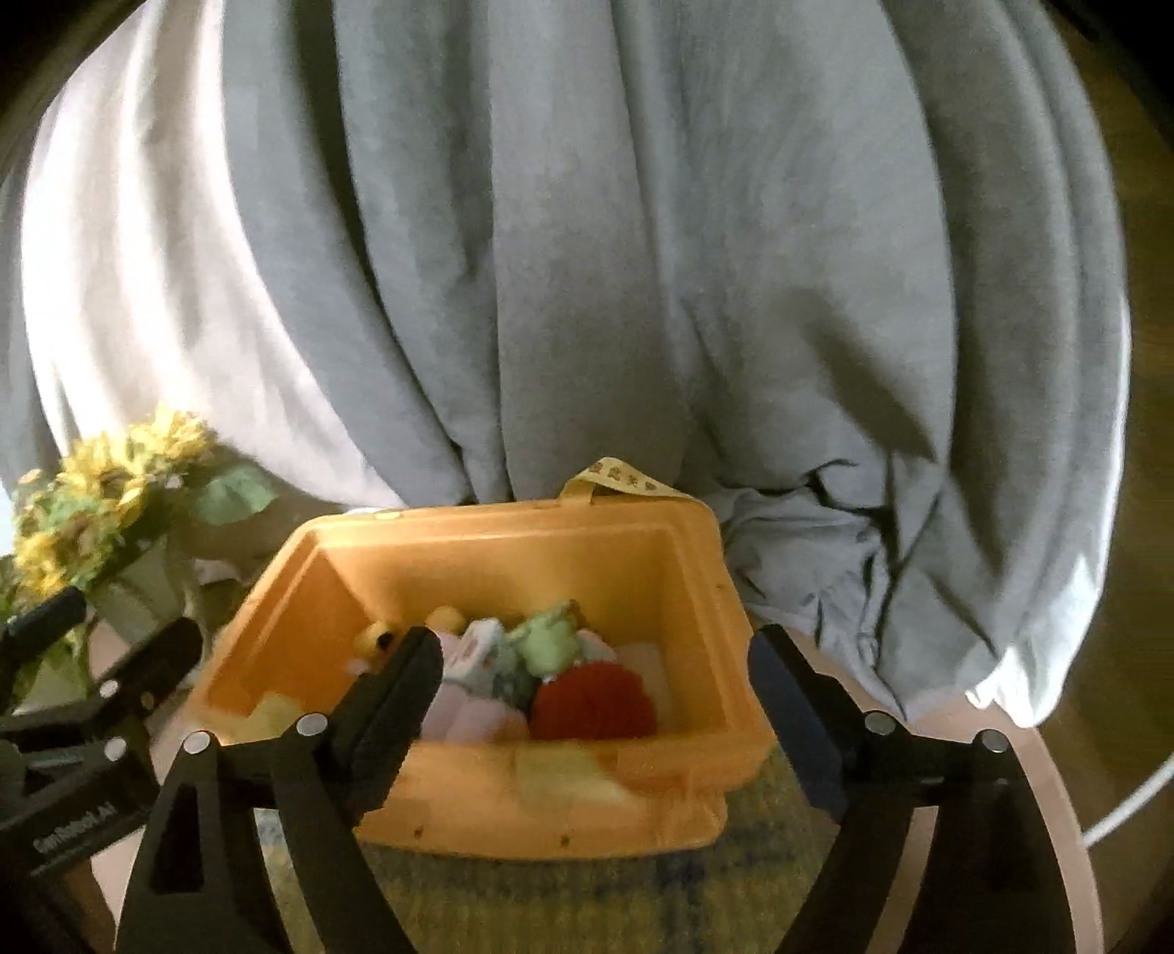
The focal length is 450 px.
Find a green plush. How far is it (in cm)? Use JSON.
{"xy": [548, 643], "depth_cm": 28.1}
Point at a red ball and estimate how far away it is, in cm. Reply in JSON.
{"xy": [596, 700], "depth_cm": 24.8}
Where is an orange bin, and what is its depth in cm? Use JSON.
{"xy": [642, 564], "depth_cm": 31.1}
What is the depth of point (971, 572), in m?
0.23
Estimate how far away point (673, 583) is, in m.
0.29
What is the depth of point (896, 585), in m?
0.31
